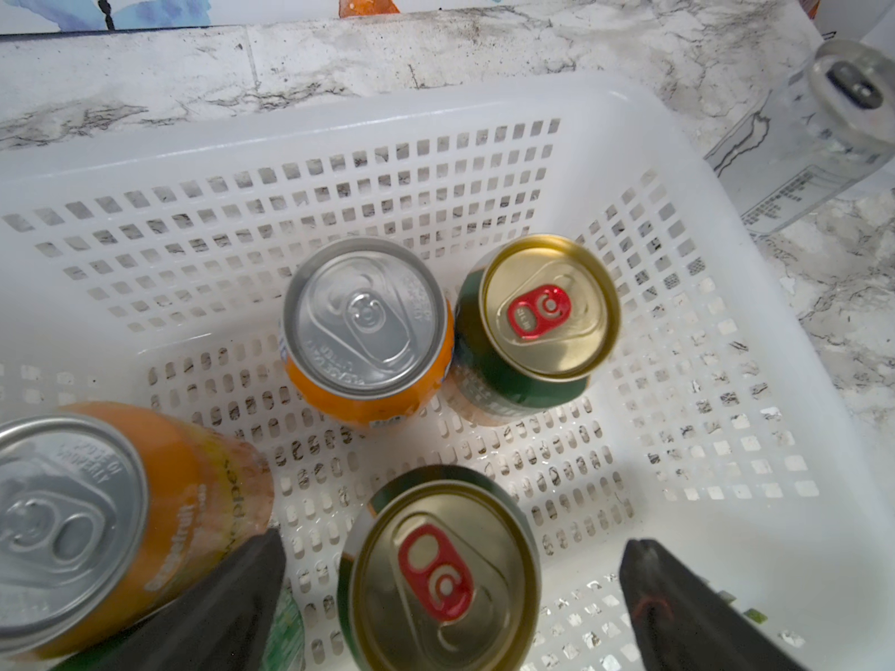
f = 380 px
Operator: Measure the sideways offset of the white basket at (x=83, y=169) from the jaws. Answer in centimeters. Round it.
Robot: left by 14 cm
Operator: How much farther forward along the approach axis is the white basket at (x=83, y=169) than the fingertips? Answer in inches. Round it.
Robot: 4 in
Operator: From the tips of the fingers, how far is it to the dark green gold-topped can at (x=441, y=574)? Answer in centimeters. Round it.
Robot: 2 cm
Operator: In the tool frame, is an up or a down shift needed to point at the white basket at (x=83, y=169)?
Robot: up
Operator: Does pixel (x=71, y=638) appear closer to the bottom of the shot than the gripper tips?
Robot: yes
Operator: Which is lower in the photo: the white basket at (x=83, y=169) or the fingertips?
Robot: the fingertips
